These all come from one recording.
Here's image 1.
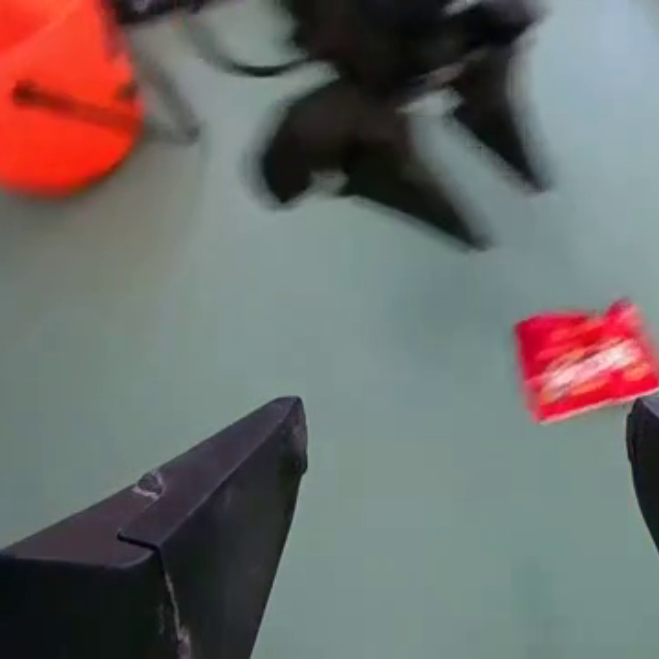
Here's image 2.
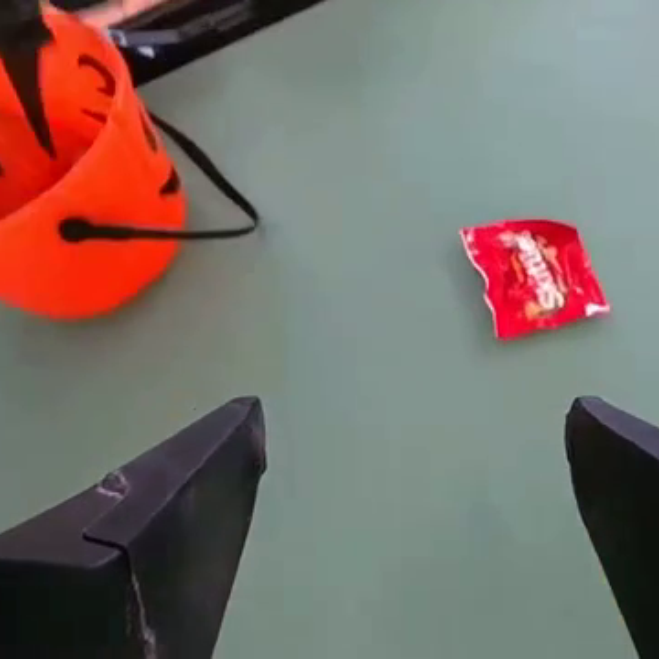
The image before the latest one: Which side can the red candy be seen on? Right
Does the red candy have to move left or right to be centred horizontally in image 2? Left
